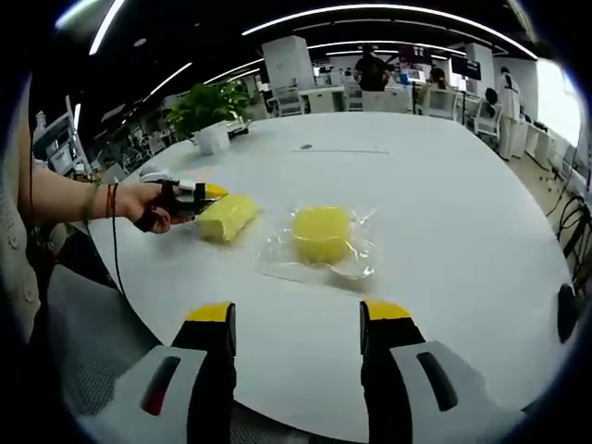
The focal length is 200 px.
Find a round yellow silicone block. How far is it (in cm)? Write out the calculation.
Position in the image: (319, 227)
Edges: (293, 235), (350, 235)
Span in the image = 350 - 293 = 57 px
True span ~ 7.0 cm
Depth = focal length * true span / span in the image = 200 * 7.0 / 57 = 24.6 cm
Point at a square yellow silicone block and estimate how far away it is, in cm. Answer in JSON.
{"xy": [225, 217], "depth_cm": 30.0}
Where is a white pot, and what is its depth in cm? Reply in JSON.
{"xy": [213, 141], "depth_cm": 73.4}
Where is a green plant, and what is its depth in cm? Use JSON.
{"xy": [208, 105], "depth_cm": 63.0}
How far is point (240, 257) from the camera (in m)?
0.283
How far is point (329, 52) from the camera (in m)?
4.150
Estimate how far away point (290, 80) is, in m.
4.363
